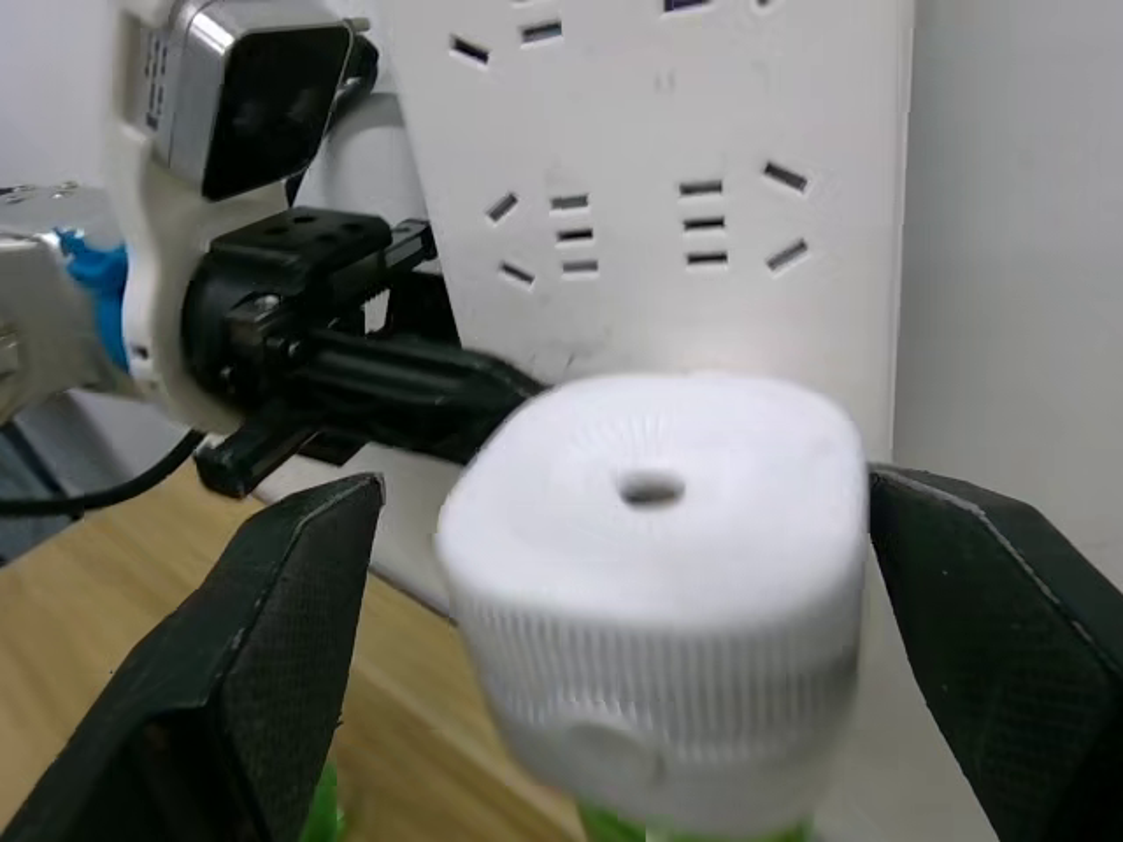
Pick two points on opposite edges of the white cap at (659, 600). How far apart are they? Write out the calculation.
Real size ≈ 5.2 cm
Opposite edges: (451, 584), (859, 616)
Size in the image = √((859 − 451)² + (616 − 584)²) = 409 px
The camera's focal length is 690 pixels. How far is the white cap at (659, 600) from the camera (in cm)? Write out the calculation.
Depth = focal length × real size / size in the image = 690 × 5.2 / 409 = 8.8 cm
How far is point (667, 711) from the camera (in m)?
0.079
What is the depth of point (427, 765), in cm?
34.1
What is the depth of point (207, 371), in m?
0.165
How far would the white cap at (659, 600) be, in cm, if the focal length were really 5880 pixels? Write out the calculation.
Depth = focal length × real size / size in the image = 5880 × 5.2 / 409 = 74.8 cm
